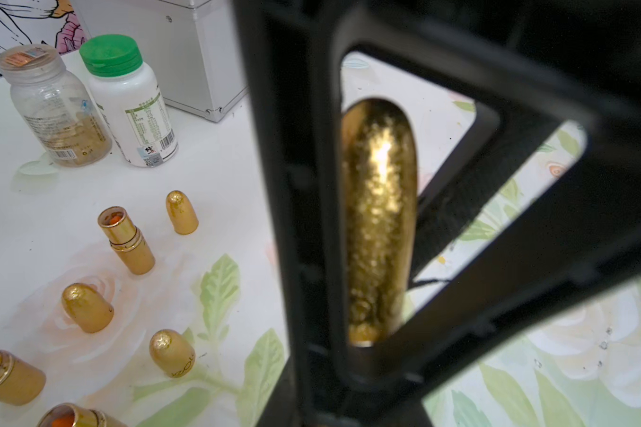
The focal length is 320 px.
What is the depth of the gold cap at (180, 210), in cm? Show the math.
Physical span ≈ 3.9 cm
Opposite edges: (172, 191), (190, 233)
Span in pixels = sqrt((190 - 172)^2 + (233 - 191)^2) = 46 px
Distance = focal length * physical span / span in pixels = 320 * 3.9 / 46 = 27.1 cm
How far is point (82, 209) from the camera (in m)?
0.283
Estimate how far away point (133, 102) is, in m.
0.272
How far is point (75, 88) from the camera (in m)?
0.281
